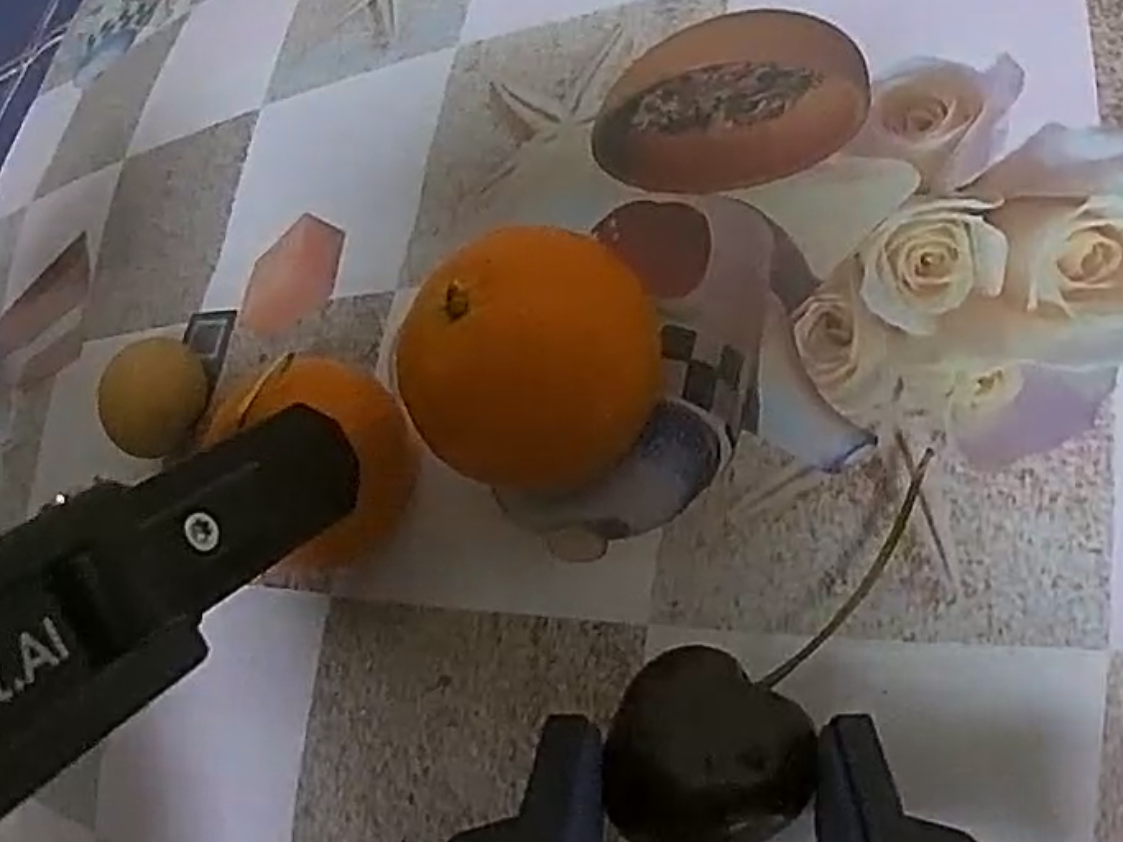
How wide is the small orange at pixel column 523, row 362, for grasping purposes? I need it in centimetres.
around 3.8cm
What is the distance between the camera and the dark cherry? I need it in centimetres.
around 11.8cm
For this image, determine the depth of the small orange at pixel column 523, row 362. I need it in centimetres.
around 13.5cm
